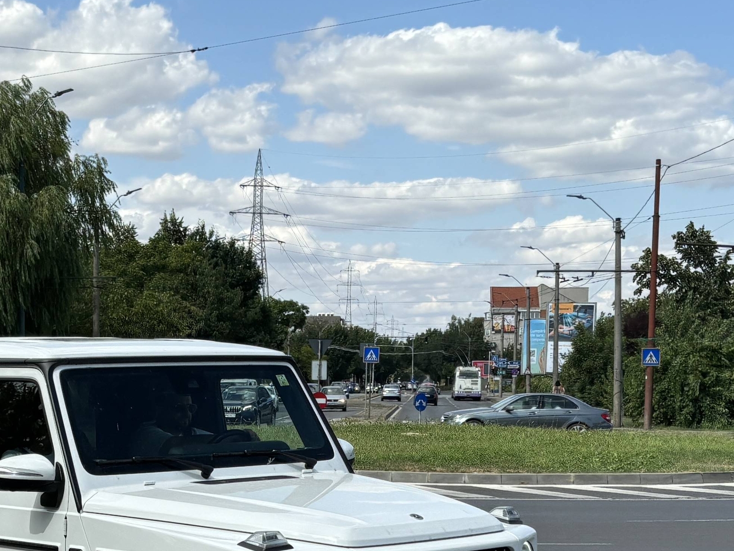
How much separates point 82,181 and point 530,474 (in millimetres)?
25479

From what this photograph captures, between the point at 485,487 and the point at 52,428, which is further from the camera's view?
the point at 485,487

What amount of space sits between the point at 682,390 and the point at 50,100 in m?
25.2

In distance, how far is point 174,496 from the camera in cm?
565

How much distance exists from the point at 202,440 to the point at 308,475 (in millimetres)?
523

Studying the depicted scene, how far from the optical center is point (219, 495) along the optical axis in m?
5.64

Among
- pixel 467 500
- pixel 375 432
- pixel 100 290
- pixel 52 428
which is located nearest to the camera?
pixel 52 428

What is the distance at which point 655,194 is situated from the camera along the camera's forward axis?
49.6 m

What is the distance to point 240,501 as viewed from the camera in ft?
18.1

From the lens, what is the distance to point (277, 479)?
6.18 meters

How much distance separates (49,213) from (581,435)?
1880cm

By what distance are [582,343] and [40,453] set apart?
57084mm

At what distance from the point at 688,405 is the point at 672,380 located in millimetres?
1142

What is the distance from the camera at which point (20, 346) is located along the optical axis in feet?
21.1

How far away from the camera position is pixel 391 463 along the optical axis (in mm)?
23223

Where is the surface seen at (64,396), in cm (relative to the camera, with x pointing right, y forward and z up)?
(-136, 610, -54)

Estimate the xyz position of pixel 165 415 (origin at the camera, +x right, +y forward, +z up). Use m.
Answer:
(-0.93, 6.29, -0.65)

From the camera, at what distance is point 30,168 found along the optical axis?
44.0 meters

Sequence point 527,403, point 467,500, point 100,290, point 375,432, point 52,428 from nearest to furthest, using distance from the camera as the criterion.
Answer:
point 52,428
point 467,500
point 375,432
point 527,403
point 100,290

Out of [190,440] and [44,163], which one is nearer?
[190,440]

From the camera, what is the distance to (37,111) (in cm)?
4409

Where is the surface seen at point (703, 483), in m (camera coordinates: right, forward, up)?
(6.05, 24.09, -3.73)
